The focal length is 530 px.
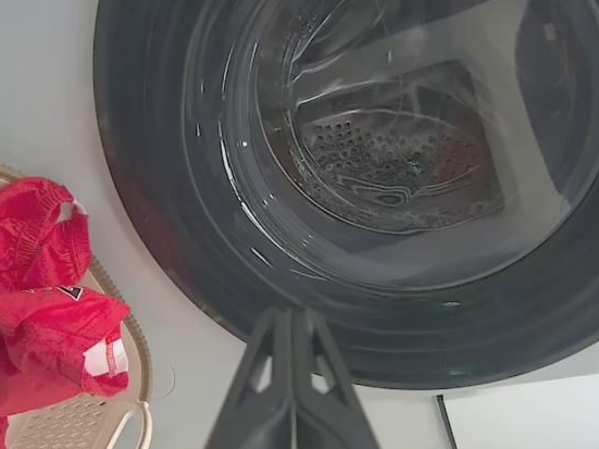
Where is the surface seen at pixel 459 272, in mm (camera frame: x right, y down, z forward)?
(143, 43, 474)

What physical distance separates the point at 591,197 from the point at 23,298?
1.369 ft

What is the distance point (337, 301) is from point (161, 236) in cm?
16.6

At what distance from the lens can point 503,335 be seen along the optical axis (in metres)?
0.450

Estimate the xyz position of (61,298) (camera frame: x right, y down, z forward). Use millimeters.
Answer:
(-155, 48, 338)

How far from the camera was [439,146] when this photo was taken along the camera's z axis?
450 mm

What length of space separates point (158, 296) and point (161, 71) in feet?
0.728

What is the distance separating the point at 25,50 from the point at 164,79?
0.393ft

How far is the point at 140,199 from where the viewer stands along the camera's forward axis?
429 millimetres

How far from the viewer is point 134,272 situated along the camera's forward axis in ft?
1.652

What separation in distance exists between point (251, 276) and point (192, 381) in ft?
0.595

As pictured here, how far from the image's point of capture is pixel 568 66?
397mm

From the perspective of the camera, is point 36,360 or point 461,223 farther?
point 461,223

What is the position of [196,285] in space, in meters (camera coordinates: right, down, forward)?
(-0.089, 0.053, 0.457)

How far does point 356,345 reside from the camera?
1.556 feet

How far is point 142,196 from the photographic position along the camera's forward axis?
0.427 m

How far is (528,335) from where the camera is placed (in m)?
0.439

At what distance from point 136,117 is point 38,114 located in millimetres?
101

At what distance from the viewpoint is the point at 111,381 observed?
36.3cm

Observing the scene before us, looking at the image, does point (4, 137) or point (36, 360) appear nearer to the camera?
point (36, 360)
